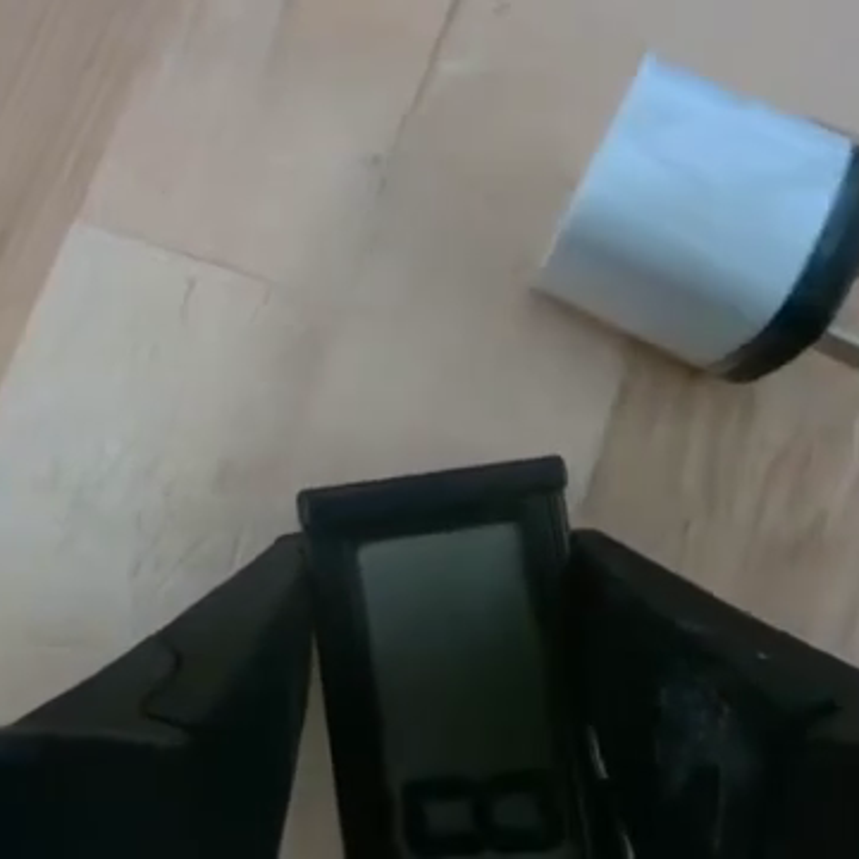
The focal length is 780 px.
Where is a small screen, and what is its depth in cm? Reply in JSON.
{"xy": [440, 633], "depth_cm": 9.4}
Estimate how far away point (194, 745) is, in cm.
5.7
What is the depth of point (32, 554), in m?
0.108
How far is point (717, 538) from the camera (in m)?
0.109
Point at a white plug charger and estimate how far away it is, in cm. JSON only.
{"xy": [709, 220], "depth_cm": 8.7}
